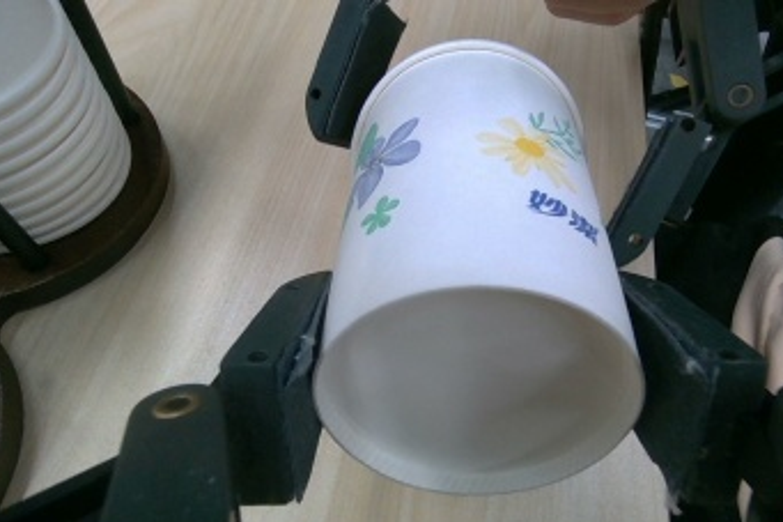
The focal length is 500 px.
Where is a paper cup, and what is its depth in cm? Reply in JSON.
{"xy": [478, 375], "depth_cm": 7.4}
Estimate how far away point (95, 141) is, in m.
0.15
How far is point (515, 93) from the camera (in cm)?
9.4
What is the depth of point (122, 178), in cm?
17.1
